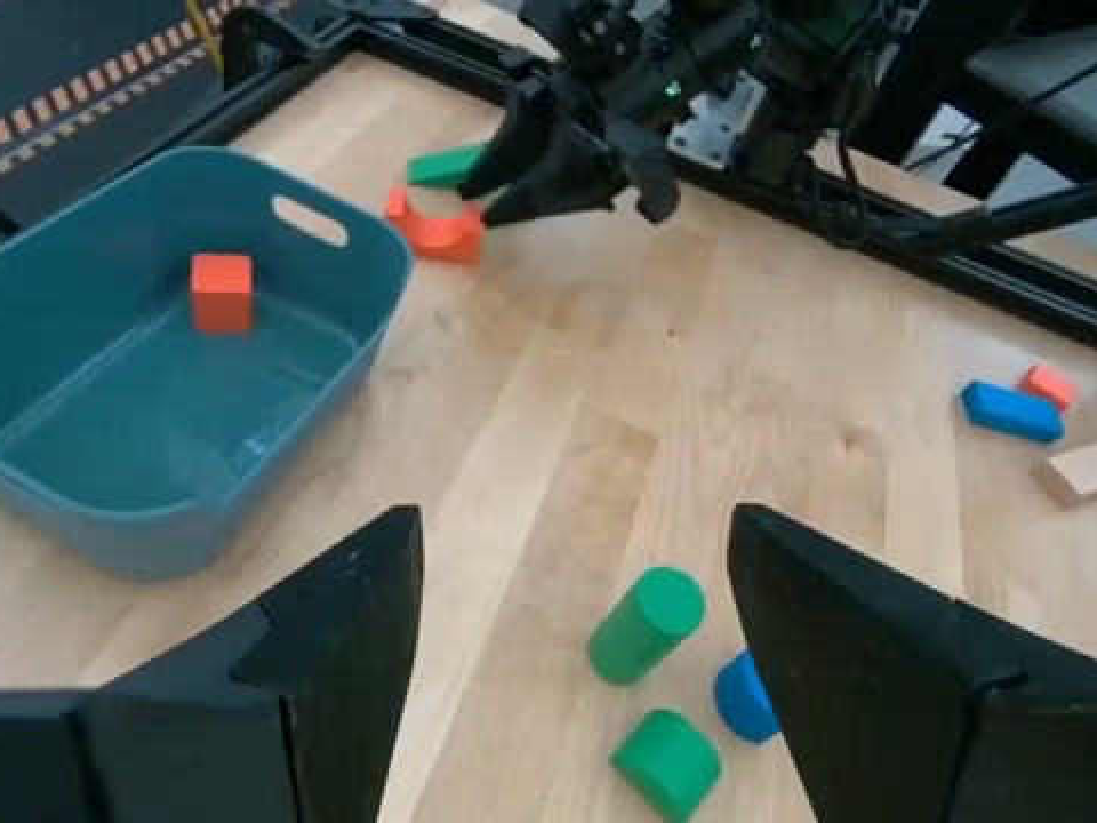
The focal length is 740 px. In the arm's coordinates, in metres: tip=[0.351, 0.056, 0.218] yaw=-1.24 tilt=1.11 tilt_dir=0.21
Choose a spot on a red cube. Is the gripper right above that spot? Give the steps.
Red cube: pixel (220, 291)
Going straight down, the gripper lands: below the picture
Error right in the picture ≈ -0.122 m
Error up in the picture ≈ 0.250 m
Picture right, in the arm's axes = (cos(yaw), sin(yaw)) = (cos(-1.24), sin(-1.24)) = (0.325, -0.946)
Picture up, in the arm's axes = (-sin(yaw), cos(yaw)) = (0.946, 0.325)
Move = error right × picture right + error up × picture up = -0.122 × (0.325, -0.946) + 0.250 × (0.946, 0.325) = (0.197, 0.197) m
New position = tip + move = (0.351, 0.056) + (0.197, 0.197) = (0.548, 0.253) m
Distance to move = √(0.197² + 0.197²) = 0.279 m
Lined up (within 0.02 m)? 0.279 ≥ 0.02, so no
